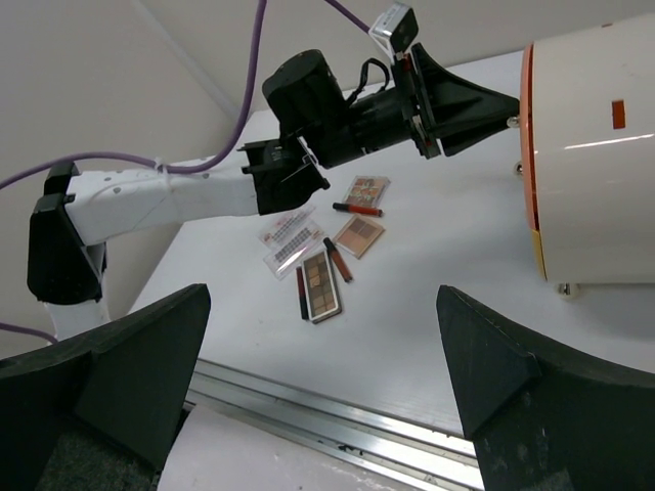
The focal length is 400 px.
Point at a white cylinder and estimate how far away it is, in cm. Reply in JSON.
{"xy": [587, 97], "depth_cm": 30.2}
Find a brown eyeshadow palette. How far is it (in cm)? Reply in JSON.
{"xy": [323, 302], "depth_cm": 62.8}
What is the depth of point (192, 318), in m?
0.134
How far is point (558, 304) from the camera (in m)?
0.465
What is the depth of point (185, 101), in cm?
107.2
